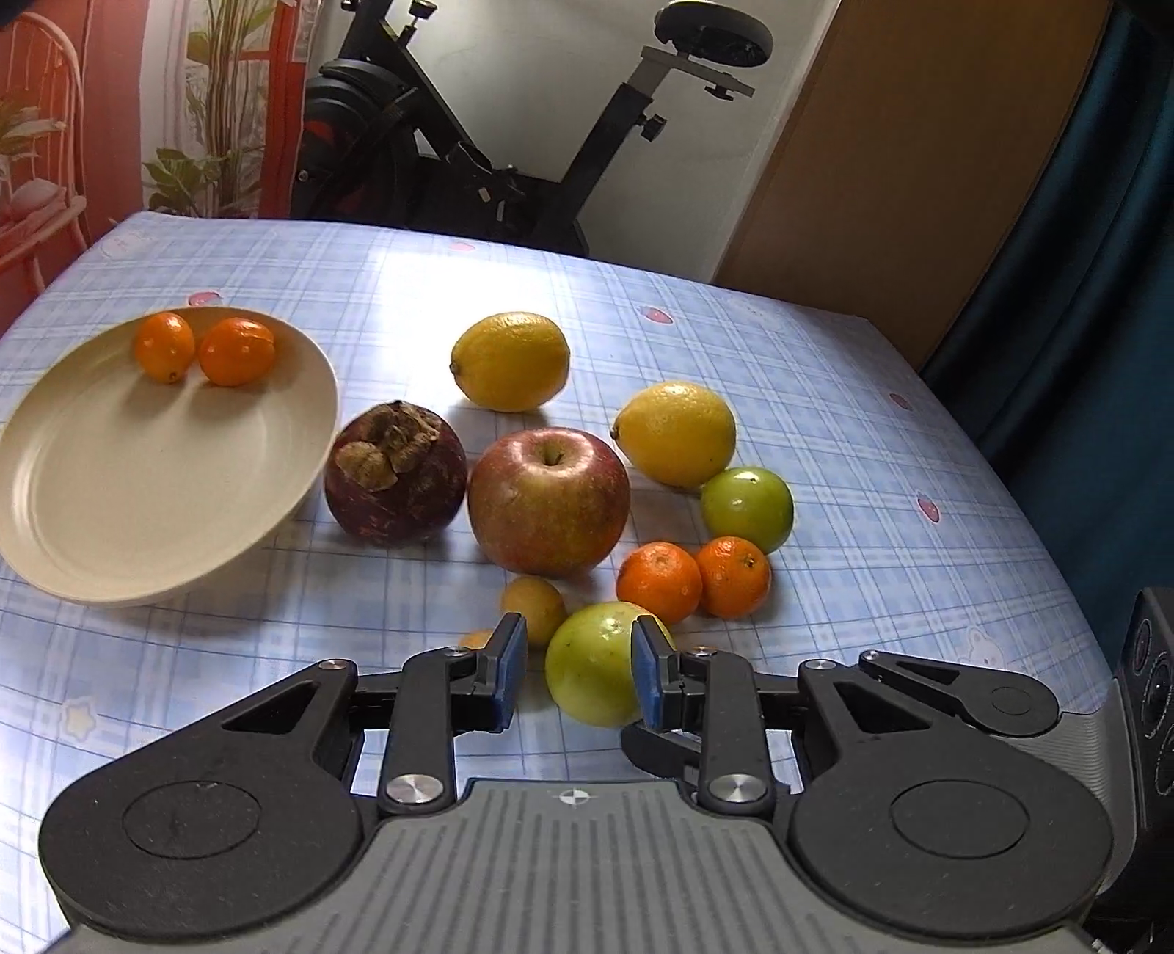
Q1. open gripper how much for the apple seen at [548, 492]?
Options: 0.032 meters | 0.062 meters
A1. 0.062 meters

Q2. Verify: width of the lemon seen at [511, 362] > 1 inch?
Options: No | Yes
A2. Yes

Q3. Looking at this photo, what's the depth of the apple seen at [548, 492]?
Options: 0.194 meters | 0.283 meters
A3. 0.194 meters

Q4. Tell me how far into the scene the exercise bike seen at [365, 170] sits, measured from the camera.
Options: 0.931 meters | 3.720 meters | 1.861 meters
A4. 0.931 meters

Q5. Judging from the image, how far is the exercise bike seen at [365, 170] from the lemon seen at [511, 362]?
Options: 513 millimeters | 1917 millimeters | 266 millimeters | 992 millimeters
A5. 992 millimeters

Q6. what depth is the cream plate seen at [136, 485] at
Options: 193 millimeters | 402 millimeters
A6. 193 millimeters

